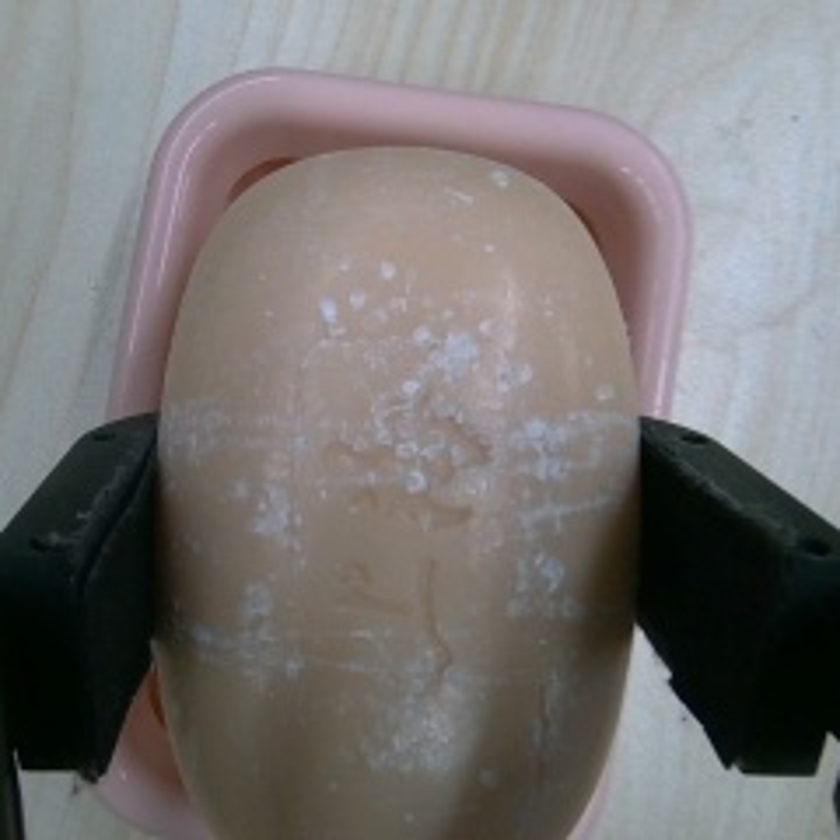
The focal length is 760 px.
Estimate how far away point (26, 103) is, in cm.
15.6
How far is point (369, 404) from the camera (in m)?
0.07
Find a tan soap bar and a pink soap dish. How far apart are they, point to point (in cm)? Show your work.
Tan soap bar: at (397, 456), depth ≈ 7.4 cm
Pink soap dish: at (274, 117), depth ≈ 12.2 cm
Difference across the image ≈ 5.4 cm
Depth difference = 12.2 - 7.4 = 4.8 cm
Straight-line distance = sqrt(difference across the image^2 + depth difference^2) = sqrt(5.4^2 + 4.8^2) = 7.2 cm
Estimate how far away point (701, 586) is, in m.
0.08
